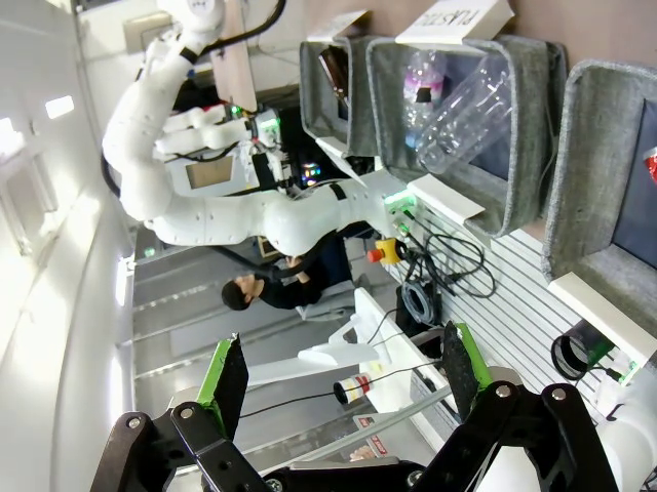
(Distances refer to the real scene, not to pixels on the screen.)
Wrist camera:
[INFO] direct distance the spot at (257,287)–the spot at (171,301): 1.99m
[INFO] farther target (the spot at (171,301), the spot at (375,334)): the spot at (171,301)
[INFO] camera range to the spot at (132,285): 3.93m
[INFO] the spot at (359,390) or the spot at (257,287) in front: the spot at (359,390)
[INFO] line length the spot at (375,334) to the spot at (162,340): 2.99m
[INFO] which farther the spot at (603,192) vs the spot at (162,340): the spot at (162,340)
[INFO] direct distance the spot at (132,285)–the spot at (603,192): 4.44m
